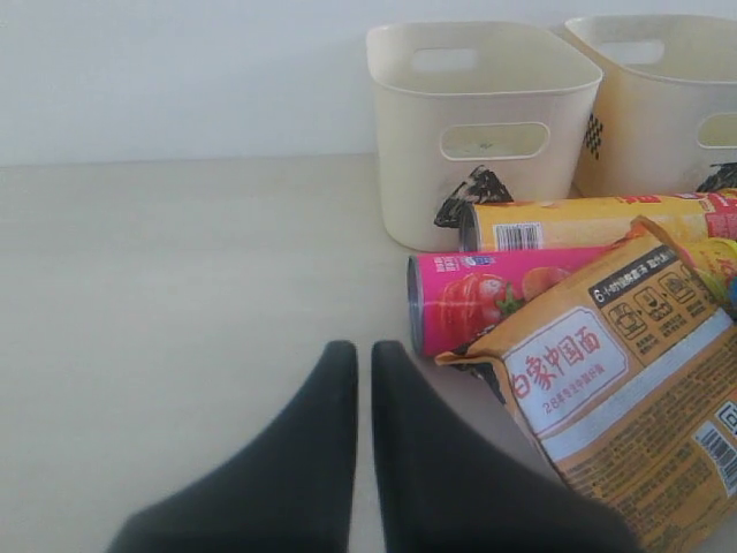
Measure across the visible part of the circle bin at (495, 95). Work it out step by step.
Actual size ≈ 16.1 cm
Edges: (378, 141), (586, 122)
Size in pixels = √((586 - 378)² + (141 - 122)²) = 209 px
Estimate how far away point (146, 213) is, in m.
0.583
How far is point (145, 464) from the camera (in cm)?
32.6
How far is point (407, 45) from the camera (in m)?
0.611
